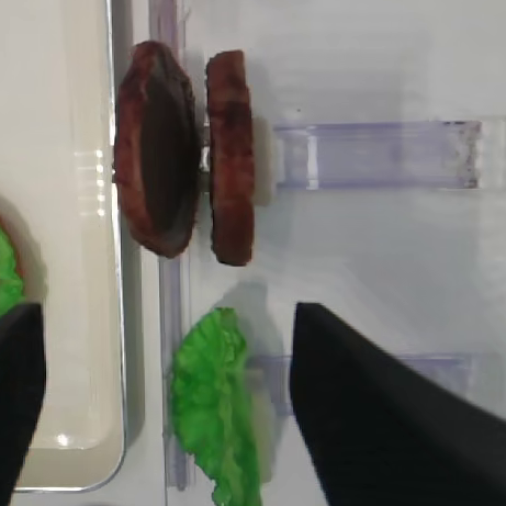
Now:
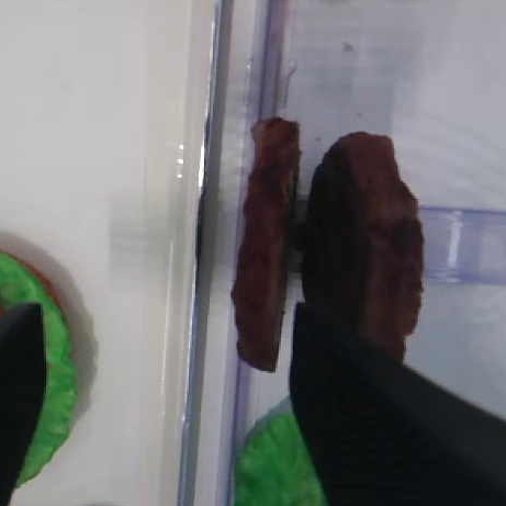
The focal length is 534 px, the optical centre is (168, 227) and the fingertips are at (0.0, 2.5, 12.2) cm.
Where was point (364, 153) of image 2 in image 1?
[218, 62]
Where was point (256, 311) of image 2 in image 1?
[127, 187]
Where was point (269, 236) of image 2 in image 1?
[130, 123]
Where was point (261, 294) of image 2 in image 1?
[128, 171]
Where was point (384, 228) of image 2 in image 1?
[220, 111]
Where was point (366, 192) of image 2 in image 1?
[210, 88]
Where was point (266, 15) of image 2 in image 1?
out of view
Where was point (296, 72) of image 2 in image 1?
[191, 17]
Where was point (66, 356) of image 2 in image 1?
[12, 270]
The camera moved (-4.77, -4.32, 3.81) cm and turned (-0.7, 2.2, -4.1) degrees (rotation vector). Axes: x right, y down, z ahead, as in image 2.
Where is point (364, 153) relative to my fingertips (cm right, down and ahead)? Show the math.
Same point in image 1: (218, 62)
Lens distortion: small
With the camera's turn undone = (218, 62) rotated by (0.7, -2.2, 4.1) degrees = (209, 59)
Shift in x = 209 - 364 = -155 px
Pixels from centre = 209 - 168 = 41 px
Depth = (focal length · move right - pixels from centre · move ahead) / shift = (534 · (-4.77) - 41 · 3.81) / (-155) = (-2547.18 - 156.21) / (-155) = -2703.39 / (-155) = 17.4 cm
Right of the camera = (x - centre x) · depth / focal length = (364 - 168) · 17.4 / 534 = 6.4 cm
Down from the camera = (y - centre y) · depth / focal length = (153 - 227) · 17.4 / 534 = -2.4 cm
From the fingertips = (right, down, depth) - fingertips = (6.4, -2.4, 17.4) - (0.0, 2.5, 12.2) = (6.4, -4.9, 5.2) cm
Is that point where the fingertips would close? no
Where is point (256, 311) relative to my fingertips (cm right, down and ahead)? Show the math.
Same point in image 1: (127, 187)
Lens distortion: small
With the camera's turn undone = (127, 187) rotated by (0.7, -2.2, 4.1) degrees = (109, 177)
Shift in x = 109 - 256 = -147 px
Pixels from centre = 109 - 168 = -59 px
Depth = (focal length · move right - pixels from centre · move ahead) / shift = (534 · (-4.77) - (-59) · 3.81) / (-147) = (-2547.18 - (-224.79)) / (-147) = -2322.39 / (-147) = 15.8 cm
Right of the camera = (x - centre x) · depth / focal length = (256 - 168) · 15.8 / 534 = 2.6 cm
Down from the camera = (y - centre y) · depth / focal length = (311 - 227) · 15.8 / 534 = 2.5 cm
From the fingertips = (right, down, depth) - fingertips = (2.6, 2.5, 15.8) - (0.0, 2.5, 12.2) = (2.6, 0.0, 3.6) cm
Is that point where the fingertips would close? no
